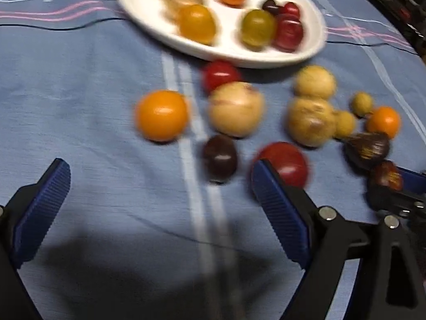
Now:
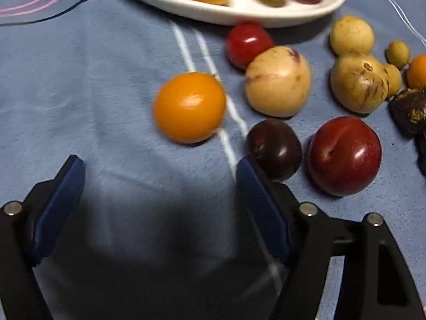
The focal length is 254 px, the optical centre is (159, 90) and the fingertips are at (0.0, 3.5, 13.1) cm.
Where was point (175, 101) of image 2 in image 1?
[151, 109]
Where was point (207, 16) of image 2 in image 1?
[192, 51]
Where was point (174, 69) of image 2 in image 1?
[157, 87]
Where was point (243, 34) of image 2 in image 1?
[215, 69]
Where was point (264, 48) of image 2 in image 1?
[228, 81]
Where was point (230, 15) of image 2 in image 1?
[210, 53]
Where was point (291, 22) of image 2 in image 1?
[262, 65]
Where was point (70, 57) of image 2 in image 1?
[80, 63]
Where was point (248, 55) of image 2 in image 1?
[216, 85]
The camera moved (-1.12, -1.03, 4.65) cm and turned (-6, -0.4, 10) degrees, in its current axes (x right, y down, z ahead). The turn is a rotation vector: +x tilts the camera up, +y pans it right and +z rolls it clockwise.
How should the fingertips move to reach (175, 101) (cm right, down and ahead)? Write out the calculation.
In image 1: (151, 109)
Lens distortion: small
Without the rotation = (151, 109) rotated by (6, 0.4, -10) degrees = (154, 83)
Parallax in x = 154 - 175 = -21 px
Pixels from centre = 154 - 159 = -5 px
Depth = (focal length × move right - pixels from centre × move ahead) / parallax = (254 × (-1.12) - (-5) × 4.65) / (-21) = (-284.48 - (-23.25)) / (-21) = -261.23 / (-21) = 12.4 cm
Right of the camera = (x - centre x) × depth / focal length = (175 - 159) × 12.4 / 254 = 0.8 cm
Down from the camera = (y - centre y) × depth / focal length = (101 - 90) × 12.4 / 254 = 0.5 cm
Offset = (right, down, depth) - fingertips = (0.8, 0.5, 12.4) - (0.0, 3.5, 13.1) = (0.8, -3.0, -0.7) cm
Would the fingertips close on that exact spot? no
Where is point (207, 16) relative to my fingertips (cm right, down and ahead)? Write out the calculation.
In image 1: (192, 51)
Lens distortion: too large to triangulate
Depth ≈ 15.9 cm
Right of the camera ≈ 3.1 cm
Down from the camera ≈ -4.8 cm
Offset = (right, down, depth) - fingertips = (3.1, -4.8, 15.9) - (0.0, 3.5, 13.1) = (3.1, -8.3, 2.8) cm
Would the fingertips close on that exact spot? no
